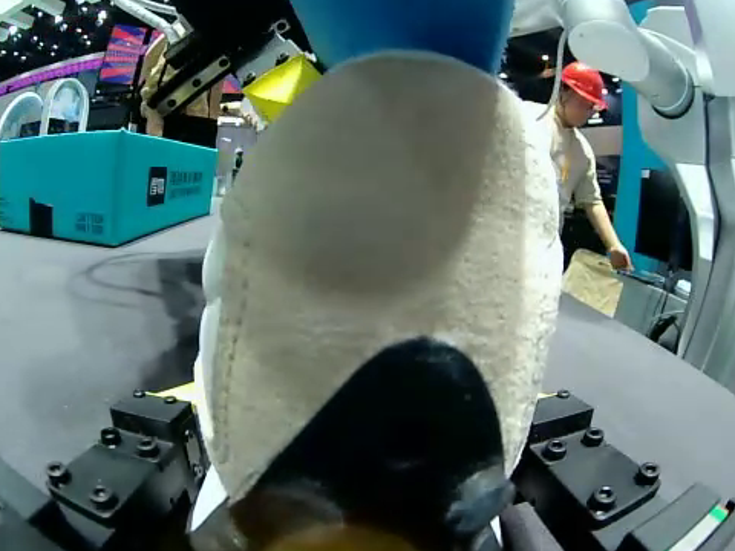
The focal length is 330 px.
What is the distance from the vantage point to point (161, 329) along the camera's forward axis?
0.559 feet

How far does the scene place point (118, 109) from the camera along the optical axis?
4.030 metres

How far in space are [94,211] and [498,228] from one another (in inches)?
16.78

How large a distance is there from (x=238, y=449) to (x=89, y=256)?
346mm

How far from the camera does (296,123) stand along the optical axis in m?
0.058

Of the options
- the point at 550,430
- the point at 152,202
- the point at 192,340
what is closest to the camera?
the point at 550,430

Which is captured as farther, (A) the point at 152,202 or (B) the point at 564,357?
(A) the point at 152,202

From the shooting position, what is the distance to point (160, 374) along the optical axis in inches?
5.16

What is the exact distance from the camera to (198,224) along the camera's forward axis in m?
0.515

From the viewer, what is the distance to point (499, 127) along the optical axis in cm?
5.8

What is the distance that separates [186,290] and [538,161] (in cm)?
25.8

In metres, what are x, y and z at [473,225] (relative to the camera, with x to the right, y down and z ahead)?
(0.020, -0.009, 0.057)

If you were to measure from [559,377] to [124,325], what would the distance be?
0.942ft

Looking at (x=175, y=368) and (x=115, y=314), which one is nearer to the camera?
(x=175, y=368)

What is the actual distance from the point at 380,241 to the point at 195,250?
0.368 m

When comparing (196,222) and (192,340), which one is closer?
(192,340)

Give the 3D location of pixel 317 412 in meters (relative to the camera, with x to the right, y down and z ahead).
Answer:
(-0.009, 0.025, 0.055)

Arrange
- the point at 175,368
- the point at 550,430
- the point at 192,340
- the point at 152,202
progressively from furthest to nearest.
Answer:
the point at 152,202
the point at 192,340
the point at 175,368
the point at 550,430

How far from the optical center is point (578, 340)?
0.823ft

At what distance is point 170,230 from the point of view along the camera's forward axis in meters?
0.437

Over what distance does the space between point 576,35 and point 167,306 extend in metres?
0.587

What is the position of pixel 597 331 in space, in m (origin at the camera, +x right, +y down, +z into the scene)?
(0.246, 0.062, 0.279)

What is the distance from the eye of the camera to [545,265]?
6.0 centimetres
